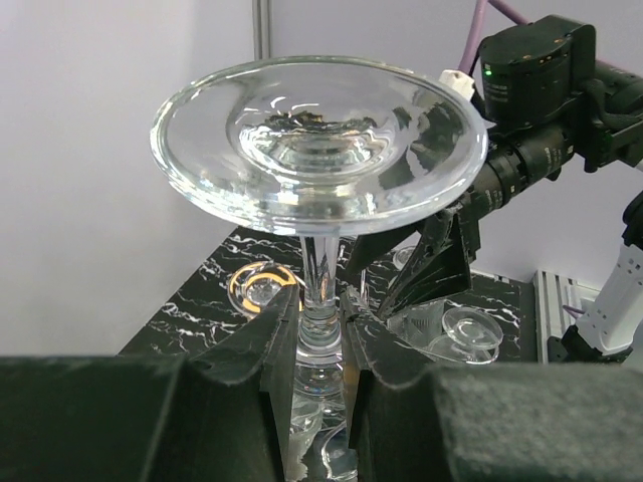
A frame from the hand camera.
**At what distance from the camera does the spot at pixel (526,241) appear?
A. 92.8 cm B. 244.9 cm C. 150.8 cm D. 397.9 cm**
A.

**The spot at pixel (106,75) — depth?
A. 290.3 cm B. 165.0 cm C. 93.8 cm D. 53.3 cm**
D.

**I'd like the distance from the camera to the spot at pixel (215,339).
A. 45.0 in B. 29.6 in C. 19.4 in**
B.

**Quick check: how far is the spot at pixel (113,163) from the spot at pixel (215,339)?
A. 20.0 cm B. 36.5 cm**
B.

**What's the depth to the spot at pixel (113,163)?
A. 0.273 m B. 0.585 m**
B.

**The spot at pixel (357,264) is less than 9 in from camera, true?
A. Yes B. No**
B.

